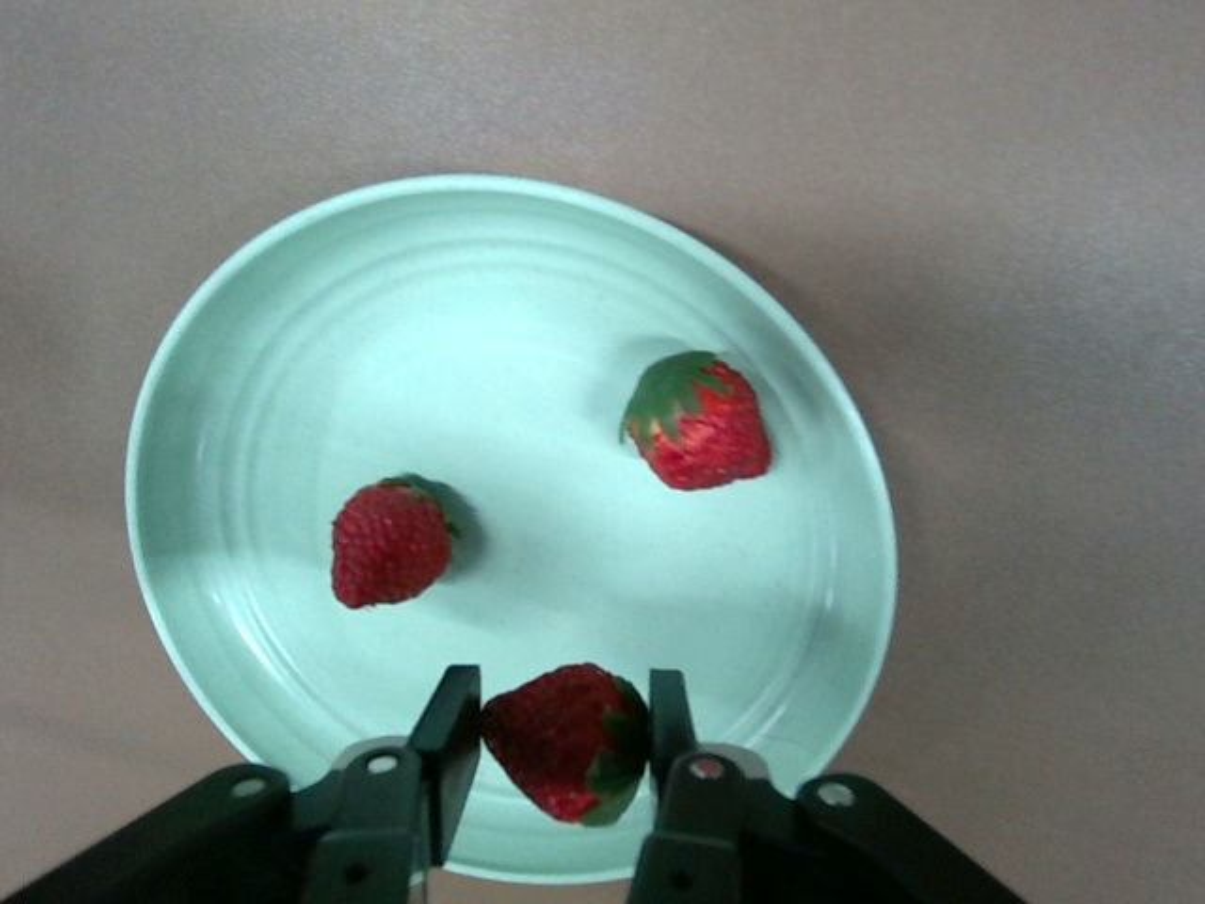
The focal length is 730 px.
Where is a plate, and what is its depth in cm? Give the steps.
Pixel: (458, 330)
Edge pixels: (127, 476), (883, 487)
Size in pixels = sqrt((883 - 127)^2 + (487 - 476)^2) = 756 px
True size: about 18.8 cm
Distance from the camera = focal length * true size / size in pixels = 730 * 18.8 / 756 = 18.2 cm
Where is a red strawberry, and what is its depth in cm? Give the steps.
Pixel: (567, 733)
Edge pixels: (542, 675), (610, 822)
Size in pixels = sqrt((610 - 542)^2 + (822 - 675)^2) = 162 px
True size: about 3.2 cm
Distance from the camera = focal length * true size / size in pixels = 730 * 3.2 / 162 = 14.4 cm
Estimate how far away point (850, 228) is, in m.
0.171
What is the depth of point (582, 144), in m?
0.173
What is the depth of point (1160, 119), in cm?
15.6
